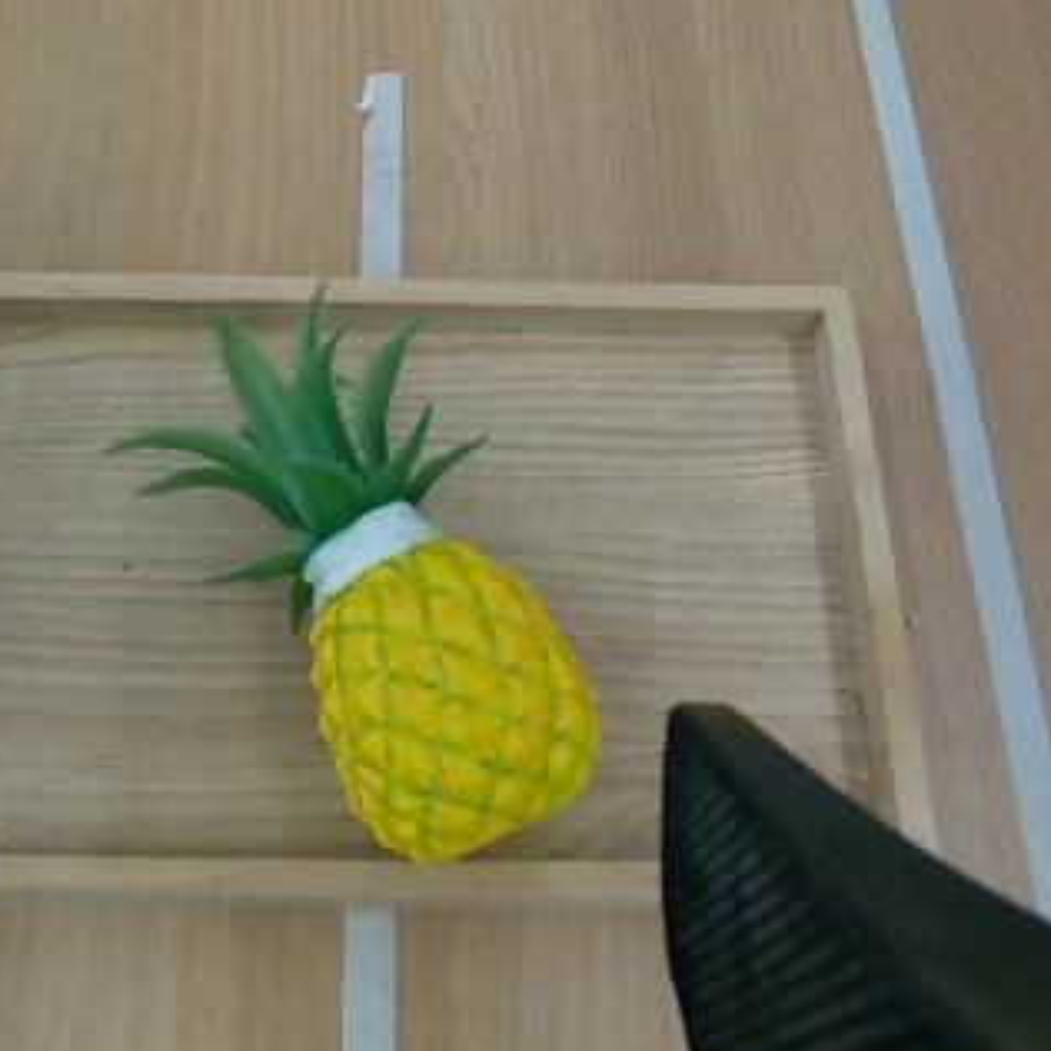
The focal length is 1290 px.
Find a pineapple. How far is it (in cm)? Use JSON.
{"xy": [453, 693], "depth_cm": 26.4}
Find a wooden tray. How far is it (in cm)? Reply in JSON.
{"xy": [676, 477], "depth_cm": 35.0}
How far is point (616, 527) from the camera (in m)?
0.343
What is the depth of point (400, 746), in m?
0.264
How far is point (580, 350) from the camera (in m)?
0.365
